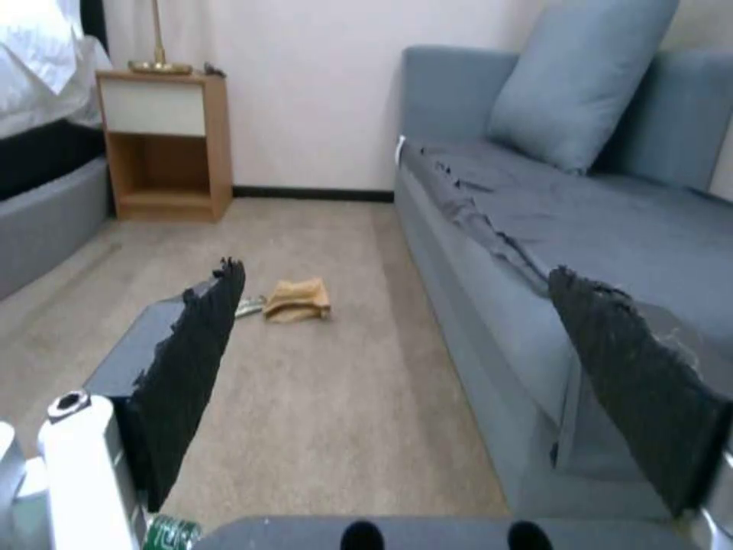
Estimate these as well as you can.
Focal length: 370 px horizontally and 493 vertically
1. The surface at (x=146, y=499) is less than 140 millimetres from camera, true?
yes
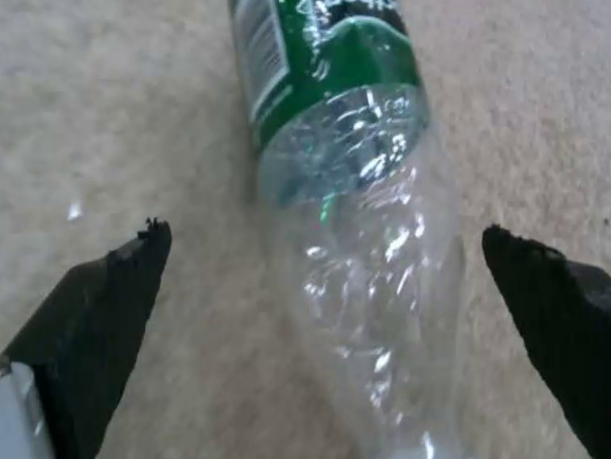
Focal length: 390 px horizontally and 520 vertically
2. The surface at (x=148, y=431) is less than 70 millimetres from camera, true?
no
